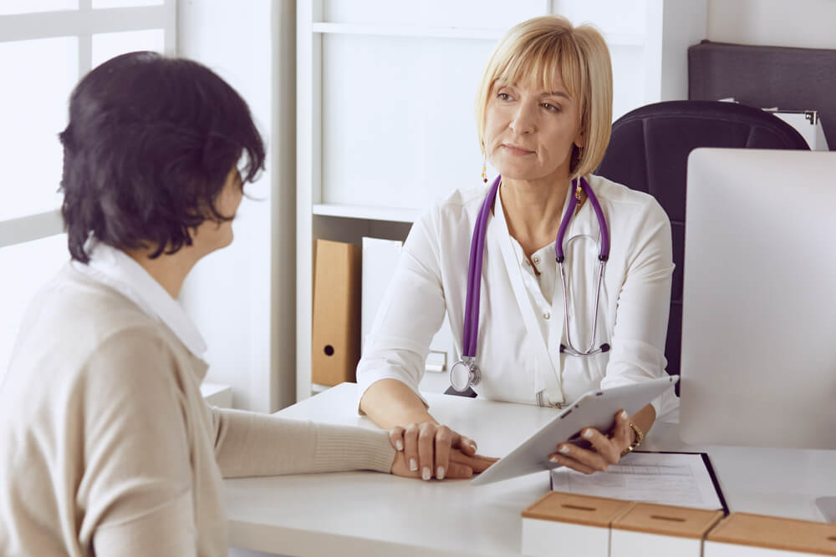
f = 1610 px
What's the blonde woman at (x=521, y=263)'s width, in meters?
0.430 meters
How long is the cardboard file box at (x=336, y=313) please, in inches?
13.5 inches
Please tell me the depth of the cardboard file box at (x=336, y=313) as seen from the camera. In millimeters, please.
3884 millimeters
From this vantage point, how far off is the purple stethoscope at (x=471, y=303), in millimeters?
2617 millimeters
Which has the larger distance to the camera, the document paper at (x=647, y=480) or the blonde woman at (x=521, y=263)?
the blonde woman
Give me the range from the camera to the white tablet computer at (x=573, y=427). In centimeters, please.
212.0 centimeters
